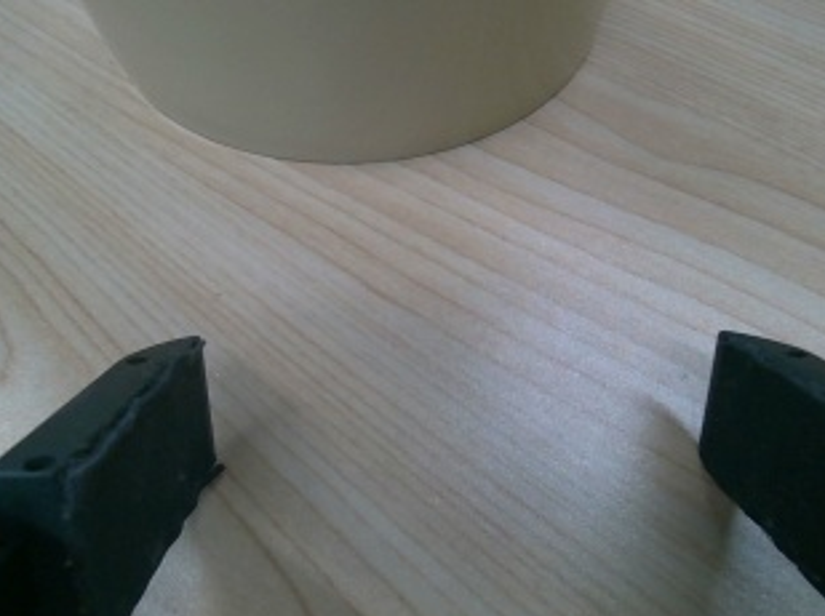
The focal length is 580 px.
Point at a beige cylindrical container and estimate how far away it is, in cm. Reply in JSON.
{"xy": [327, 81], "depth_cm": 11.2}
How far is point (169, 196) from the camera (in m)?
0.13
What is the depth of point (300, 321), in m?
0.11
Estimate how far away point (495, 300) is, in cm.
11.5
